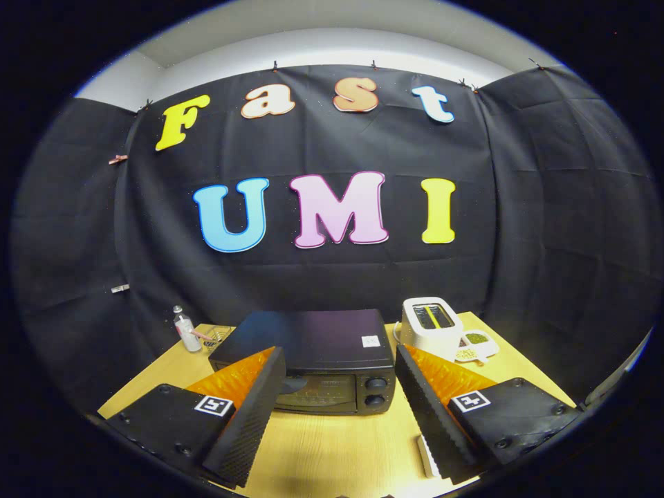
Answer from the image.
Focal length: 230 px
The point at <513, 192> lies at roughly 32.4 in from the camera.
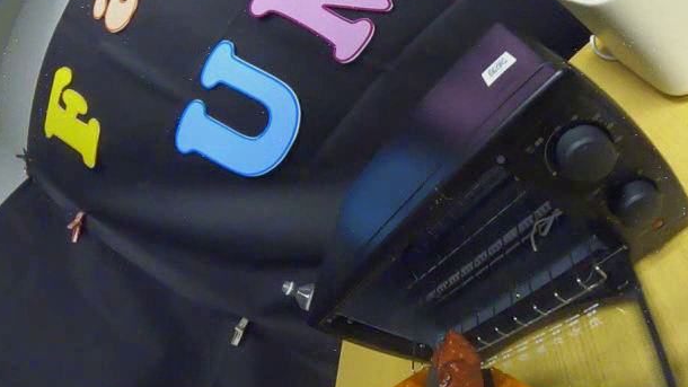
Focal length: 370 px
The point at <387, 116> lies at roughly 30.6 in from the camera.
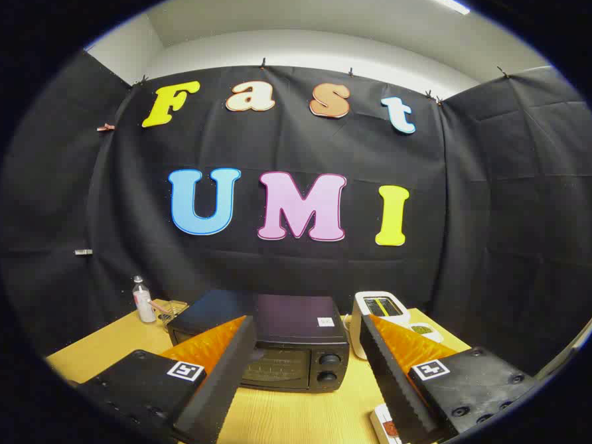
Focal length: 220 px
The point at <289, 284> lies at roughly 33.5 in from the camera.
